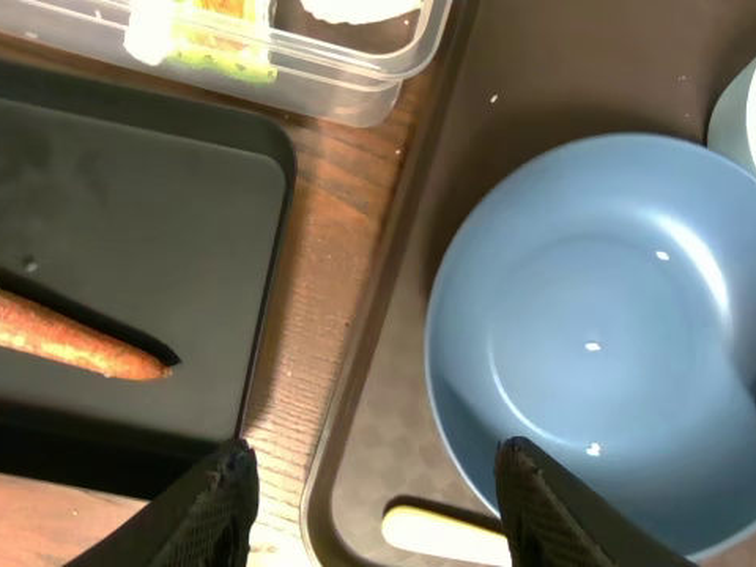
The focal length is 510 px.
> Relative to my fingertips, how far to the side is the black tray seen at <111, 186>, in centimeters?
14.1 cm to the left
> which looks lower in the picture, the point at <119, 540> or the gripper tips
The point at <119, 540>
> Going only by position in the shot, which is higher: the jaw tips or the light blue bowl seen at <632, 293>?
The light blue bowl seen at <632, 293>
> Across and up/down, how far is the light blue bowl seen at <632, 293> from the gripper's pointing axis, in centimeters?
14.5 cm to the right and 5.7 cm down
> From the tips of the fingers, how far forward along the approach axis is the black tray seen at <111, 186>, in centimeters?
20.0 cm
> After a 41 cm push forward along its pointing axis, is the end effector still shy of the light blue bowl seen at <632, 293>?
No
